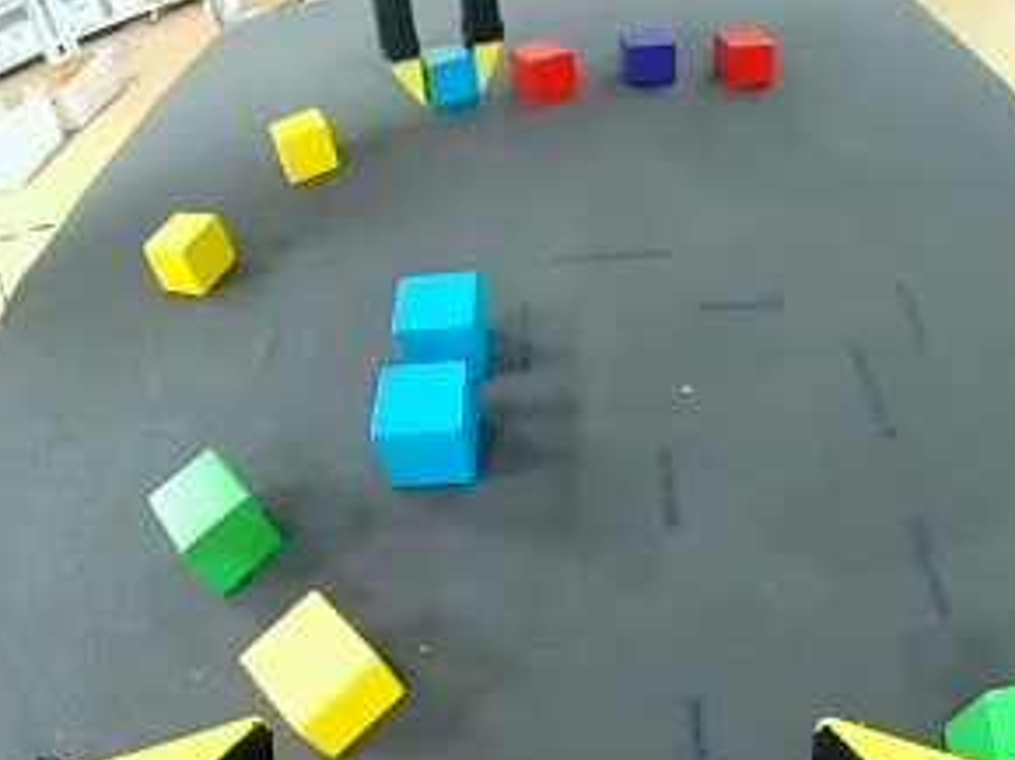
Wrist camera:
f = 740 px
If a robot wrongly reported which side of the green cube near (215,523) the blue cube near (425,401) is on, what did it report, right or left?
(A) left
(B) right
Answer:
A
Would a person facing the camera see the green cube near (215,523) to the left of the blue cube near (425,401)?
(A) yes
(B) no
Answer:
B
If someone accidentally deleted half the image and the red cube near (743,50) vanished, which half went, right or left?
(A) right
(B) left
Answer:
A
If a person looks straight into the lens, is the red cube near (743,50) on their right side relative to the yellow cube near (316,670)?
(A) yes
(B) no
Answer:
B
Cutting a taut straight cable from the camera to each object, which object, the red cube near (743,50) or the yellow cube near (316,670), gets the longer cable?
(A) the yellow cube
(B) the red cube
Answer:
B
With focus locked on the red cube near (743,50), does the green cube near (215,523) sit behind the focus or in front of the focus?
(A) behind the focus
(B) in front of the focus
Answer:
B
